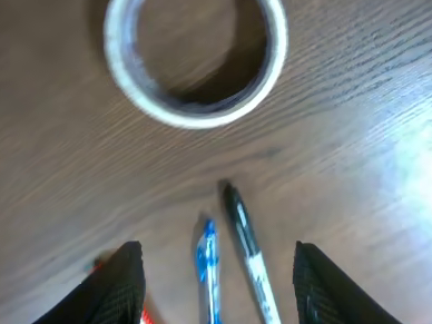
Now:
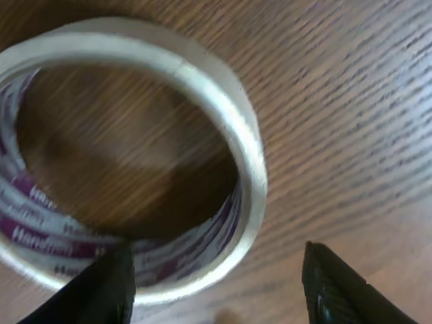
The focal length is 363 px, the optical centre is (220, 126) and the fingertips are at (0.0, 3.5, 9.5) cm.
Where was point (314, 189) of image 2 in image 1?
[307, 76]
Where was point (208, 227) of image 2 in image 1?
[241, 92]
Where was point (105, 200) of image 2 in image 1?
[179, 70]
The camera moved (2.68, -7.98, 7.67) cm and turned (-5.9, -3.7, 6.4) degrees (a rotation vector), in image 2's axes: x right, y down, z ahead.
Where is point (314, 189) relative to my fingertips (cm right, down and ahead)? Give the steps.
Same point in image 1: (307, 76)
Lens distortion: small
Corrected for the turn = (307, 76) rotated by (5.9, 3.7, -6.4) degrees = (326, 25)
Disparity in y = 25 - 189 = -164 px
Pixels from centre = 25 - 126 = -101 px
Depth = (focal length × move down - pixels from centre × move ahead) / disparity = (363 × (-7.98) - (-101) × 7.67) / (-164) = (-2896.74 - (-774.67)) / (-164) = -2122.07 / (-164) = 12.9 cm
Right of the camera = (x - centre x) × depth / focal length = (314 - 220) × 12.9 / 363 = 3.3 cm
Down from the camera = (y - centre y) × depth / focal length = (189 - 126) × 12.9 / 363 = 2.2 cm
From the fingertips = (right, down, depth) - fingertips = (3.3, 2.2, 12.9) - (0.0, 3.5, 9.5) = (3.3, -1.3, 3.4) cm
Between the fingers? no
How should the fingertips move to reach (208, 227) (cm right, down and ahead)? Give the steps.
Same point in image 1: (241, 92)
Lens distortion: small
Corrected for the turn = (241, 92) rotated by (5.9, 3.7, -6.4) degrees = (259, 50)
Disparity in y = 50 - 227 = -177 px
Pixels from centre = 50 - 126 = -76 px
Depth = (focal length × move down - pixels from centre × move ahead) / disparity = (363 × (-7.98) - (-76) × 7.67) / (-177) = (-2896.74 - (-582.92)) / (-177) = -2313.82 / (-177) = 13.1 cm
Right of the camera = (x - centre x) × depth / focal length = (208 - 220) × 13.1 / 363 = -0.4 cm
Down from the camera = (y - centre y) × depth / focal length = (227 - 126) × 13.1 / 363 = 3.6 cm
From the fingertips = (right, down, depth) - fingertips = (-0.4, 3.6, 13.1) - (0.0, 3.5, 9.5) = (-0.4, 0.1, 3.6) cm
Between the fingers? no
